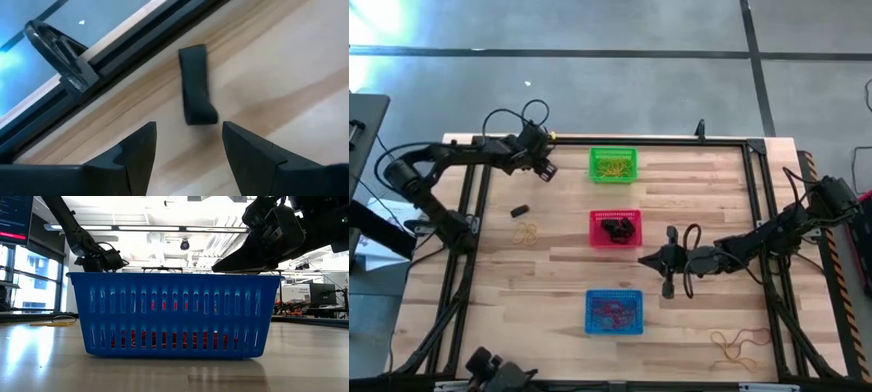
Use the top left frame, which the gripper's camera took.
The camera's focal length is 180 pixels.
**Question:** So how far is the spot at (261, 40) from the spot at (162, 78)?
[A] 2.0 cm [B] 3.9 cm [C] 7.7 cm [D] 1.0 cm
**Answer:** C

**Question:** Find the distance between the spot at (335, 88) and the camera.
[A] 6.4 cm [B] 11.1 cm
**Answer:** B

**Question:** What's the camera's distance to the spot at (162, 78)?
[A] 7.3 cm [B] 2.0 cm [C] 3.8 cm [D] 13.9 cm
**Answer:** D

